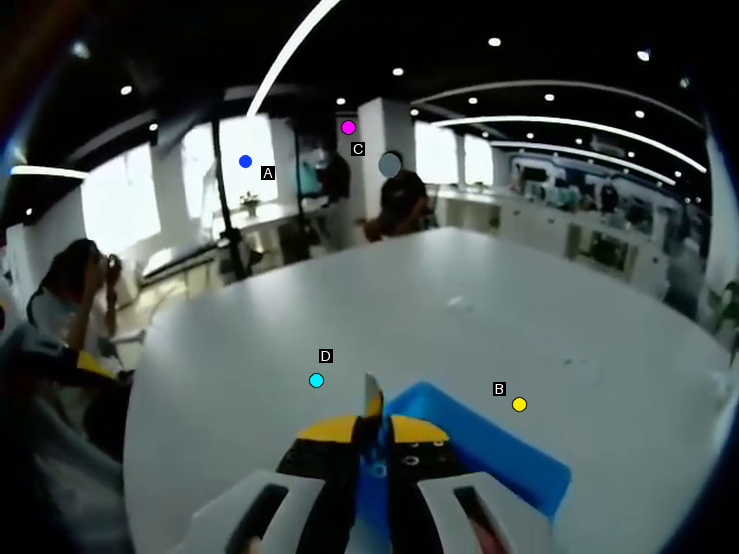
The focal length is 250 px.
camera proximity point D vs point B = Point B.
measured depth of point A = 322.5 cm.
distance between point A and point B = 444.1 cm.
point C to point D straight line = 468.3 cm.
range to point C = 371.1 cm.
